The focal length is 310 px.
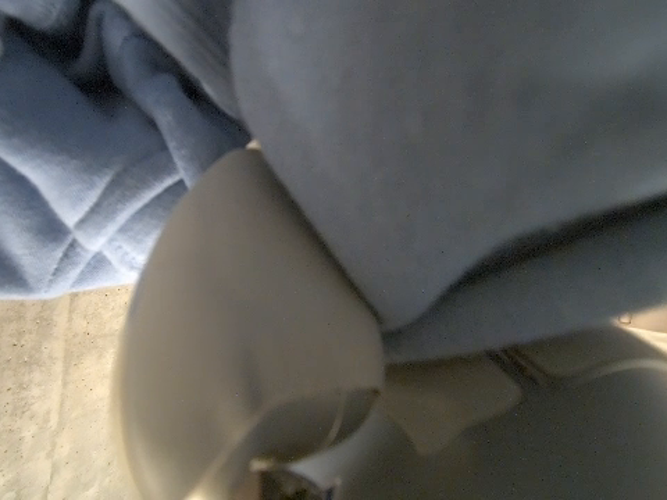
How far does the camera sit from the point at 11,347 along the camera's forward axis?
648 millimetres

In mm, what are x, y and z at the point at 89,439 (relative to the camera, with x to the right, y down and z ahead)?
(-758, 542, 866)

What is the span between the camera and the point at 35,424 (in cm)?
71.4

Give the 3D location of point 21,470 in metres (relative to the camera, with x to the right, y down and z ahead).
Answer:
(-0.798, 0.518, 0.693)

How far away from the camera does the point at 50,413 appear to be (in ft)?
2.45

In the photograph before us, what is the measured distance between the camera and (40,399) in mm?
721

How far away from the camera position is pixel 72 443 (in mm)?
815

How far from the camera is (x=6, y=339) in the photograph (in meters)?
0.64

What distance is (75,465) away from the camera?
2.723 ft

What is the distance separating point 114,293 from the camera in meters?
0.89

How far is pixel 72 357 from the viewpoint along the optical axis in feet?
2.58

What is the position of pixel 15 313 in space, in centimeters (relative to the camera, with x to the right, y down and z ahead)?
(-75.0, 13.7, 64.8)
